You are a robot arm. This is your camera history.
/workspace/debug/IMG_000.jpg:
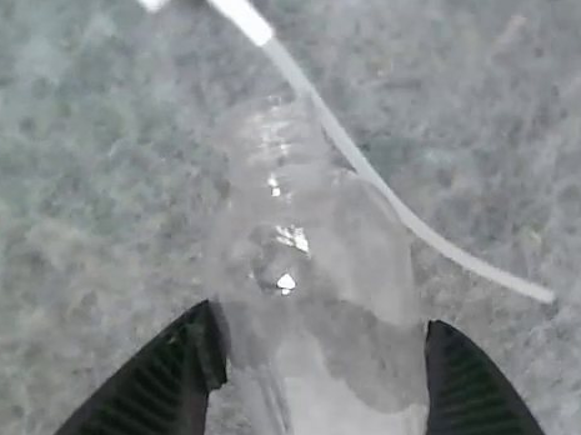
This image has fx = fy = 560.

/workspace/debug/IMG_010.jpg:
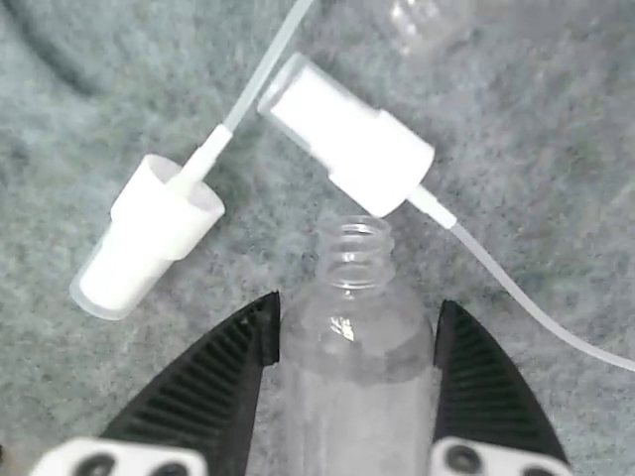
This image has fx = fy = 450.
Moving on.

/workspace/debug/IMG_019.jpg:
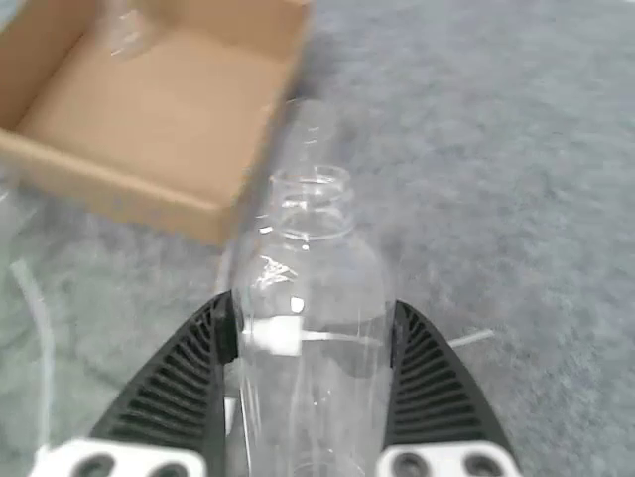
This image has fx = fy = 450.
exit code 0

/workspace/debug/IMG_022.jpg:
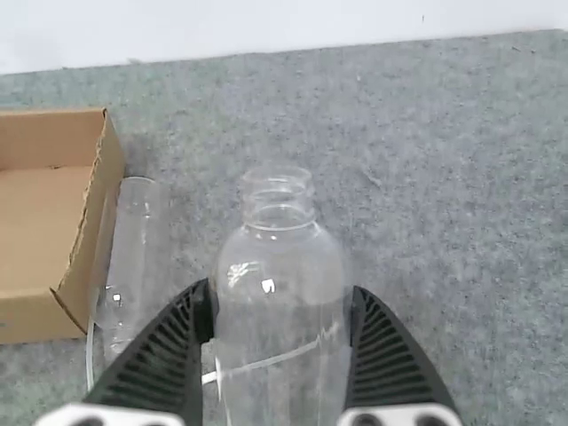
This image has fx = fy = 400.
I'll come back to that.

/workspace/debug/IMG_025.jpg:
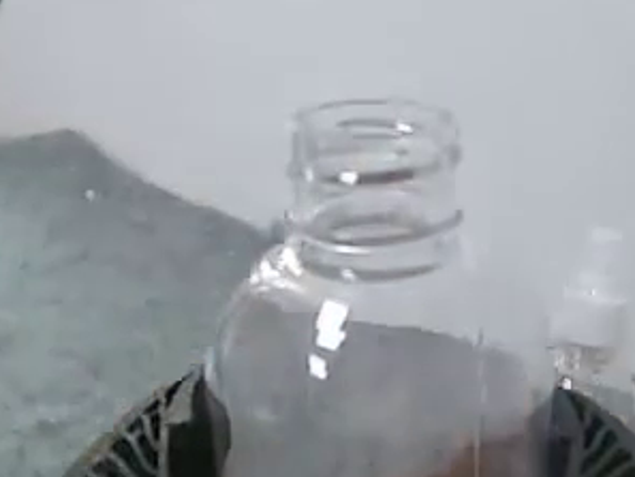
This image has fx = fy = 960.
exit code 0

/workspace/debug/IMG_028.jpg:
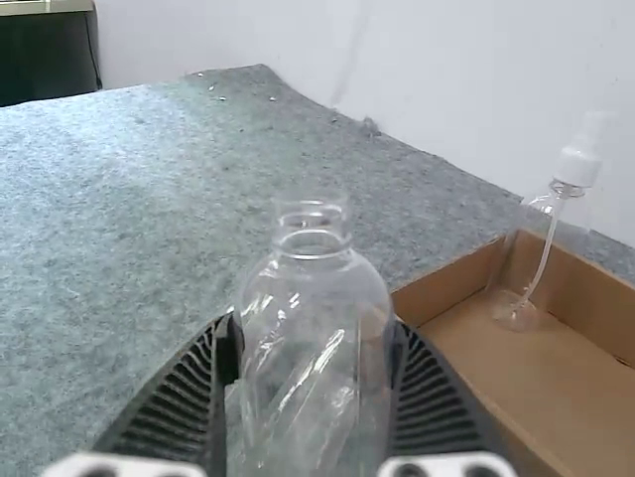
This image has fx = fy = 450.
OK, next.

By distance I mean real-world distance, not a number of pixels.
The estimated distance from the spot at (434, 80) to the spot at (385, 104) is 0.086 metres.
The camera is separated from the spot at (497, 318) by 0.356 metres.
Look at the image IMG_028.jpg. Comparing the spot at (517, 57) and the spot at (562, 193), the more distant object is the spot at (517, 57).
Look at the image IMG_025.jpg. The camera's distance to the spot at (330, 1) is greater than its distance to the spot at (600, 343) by 0.306 metres.
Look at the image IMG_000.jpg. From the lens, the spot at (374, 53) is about 0.127 metres away.
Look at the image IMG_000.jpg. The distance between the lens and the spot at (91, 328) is 0.132 metres.
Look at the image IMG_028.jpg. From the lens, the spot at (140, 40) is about 1.082 metres away.
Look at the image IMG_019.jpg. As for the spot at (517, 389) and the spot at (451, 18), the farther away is the spot at (451, 18).
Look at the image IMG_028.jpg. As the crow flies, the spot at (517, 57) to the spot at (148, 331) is 0.458 metres.
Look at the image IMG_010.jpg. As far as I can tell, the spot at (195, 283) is 0.138 metres from the camera.
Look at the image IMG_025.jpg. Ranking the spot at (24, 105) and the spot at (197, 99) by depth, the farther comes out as the spot at (24, 105).
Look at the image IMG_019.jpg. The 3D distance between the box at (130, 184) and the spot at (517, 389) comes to 0.236 metres.
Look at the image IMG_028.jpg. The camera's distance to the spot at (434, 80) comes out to 0.575 metres.
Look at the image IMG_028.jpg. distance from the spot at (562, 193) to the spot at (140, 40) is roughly 1.088 metres
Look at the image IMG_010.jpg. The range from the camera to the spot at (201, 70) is 0.118 metres.
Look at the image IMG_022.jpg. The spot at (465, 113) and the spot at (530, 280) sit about 0.169 metres from each other.
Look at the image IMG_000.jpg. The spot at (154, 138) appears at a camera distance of 0.123 metres.
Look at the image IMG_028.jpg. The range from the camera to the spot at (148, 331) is 0.312 metres.
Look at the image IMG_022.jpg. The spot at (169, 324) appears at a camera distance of 0.107 metres.
